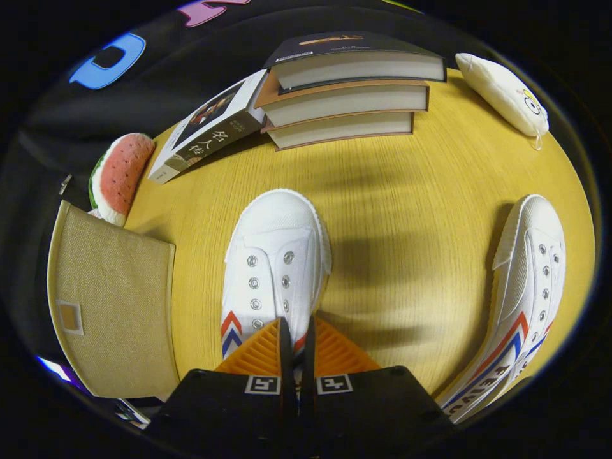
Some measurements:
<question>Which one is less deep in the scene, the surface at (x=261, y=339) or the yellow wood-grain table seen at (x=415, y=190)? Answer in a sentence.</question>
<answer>Looking at the surface at (x=261, y=339) and the yellow wood-grain table seen at (x=415, y=190), what sits nearer the lens is the surface at (x=261, y=339).</answer>
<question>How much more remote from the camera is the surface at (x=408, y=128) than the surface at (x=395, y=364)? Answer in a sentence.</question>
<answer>The distance from the camera to the surface at (x=408, y=128) exceeds that to the surface at (x=395, y=364) by 2.7 inches.</answer>
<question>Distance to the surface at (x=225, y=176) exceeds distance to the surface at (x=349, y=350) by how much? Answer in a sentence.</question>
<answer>The front-to-back separation from the surface at (x=349, y=350) back to the surface at (x=225, y=176) is 7.3 inches.</answer>
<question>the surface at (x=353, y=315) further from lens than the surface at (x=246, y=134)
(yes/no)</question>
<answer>No.</answer>
